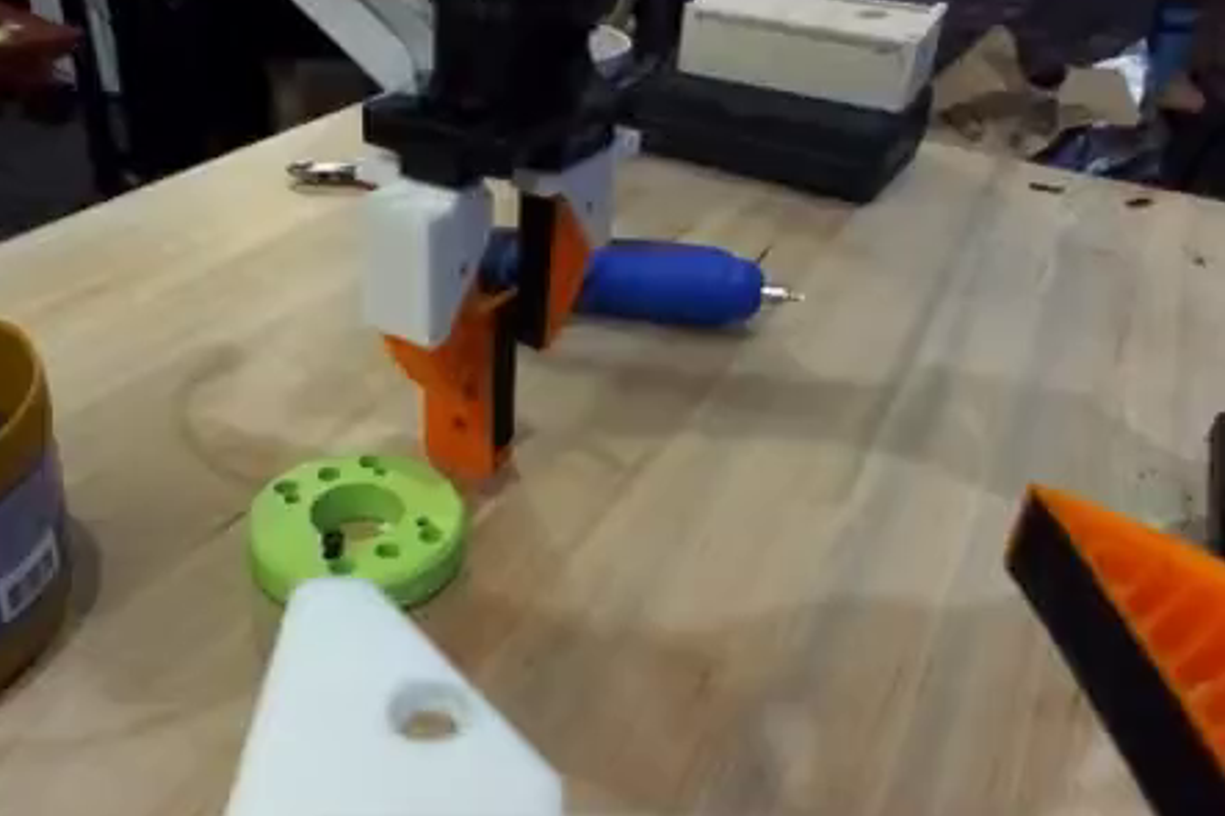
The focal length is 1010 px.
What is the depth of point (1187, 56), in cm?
172.3
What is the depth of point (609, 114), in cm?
39.1
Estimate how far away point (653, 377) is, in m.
0.551
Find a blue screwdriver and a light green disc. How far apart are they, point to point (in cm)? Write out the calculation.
Blue screwdriver: pixel (681, 286), depth ≈ 57.5 cm
Light green disc: pixel (360, 515), depth ≈ 43.3 cm
Difference across the image ≈ 19.9 cm
Depth difference = 57.5 - 43.3 = 14.2 cm
Distance = √(difference across the image² + depth difference²) = √(19.9² + 14.2²) = 24.4 cm
